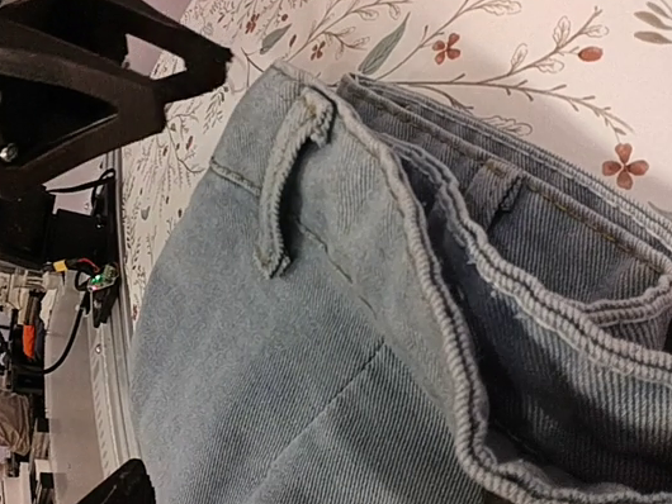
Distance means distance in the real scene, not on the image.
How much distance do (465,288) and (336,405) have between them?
0.179 ft

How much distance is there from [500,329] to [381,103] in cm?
7.9

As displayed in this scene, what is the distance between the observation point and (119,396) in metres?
0.333

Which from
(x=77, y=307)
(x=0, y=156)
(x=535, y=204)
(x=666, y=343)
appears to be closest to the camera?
(x=666, y=343)

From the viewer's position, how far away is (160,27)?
0.141 m

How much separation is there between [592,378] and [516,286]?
2.2 centimetres

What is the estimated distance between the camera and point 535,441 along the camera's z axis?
7.8 centimetres

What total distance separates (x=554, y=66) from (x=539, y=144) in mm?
28

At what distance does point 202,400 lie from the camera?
0.483ft

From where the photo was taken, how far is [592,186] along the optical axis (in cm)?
8.8

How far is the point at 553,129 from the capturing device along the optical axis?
115 mm

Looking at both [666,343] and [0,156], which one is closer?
[666,343]

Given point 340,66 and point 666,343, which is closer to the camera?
point 666,343

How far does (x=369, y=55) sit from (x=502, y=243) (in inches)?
4.88

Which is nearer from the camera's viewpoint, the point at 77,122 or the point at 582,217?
the point at 582,217

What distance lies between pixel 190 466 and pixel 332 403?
0.067m

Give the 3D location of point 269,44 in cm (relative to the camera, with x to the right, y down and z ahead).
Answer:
(-4.2, -13.4, 25.6)

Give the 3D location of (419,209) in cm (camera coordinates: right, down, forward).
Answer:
(1.7, -0.9, 8.7)

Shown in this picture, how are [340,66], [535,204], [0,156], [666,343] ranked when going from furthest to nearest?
[340,66] → [0,156] → [535,204] → [666,343]

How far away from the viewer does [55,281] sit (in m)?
0.697

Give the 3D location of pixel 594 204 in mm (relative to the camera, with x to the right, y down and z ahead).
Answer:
(60, -11, 88)

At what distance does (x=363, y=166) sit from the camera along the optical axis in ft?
0.321

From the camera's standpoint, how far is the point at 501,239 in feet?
0.320
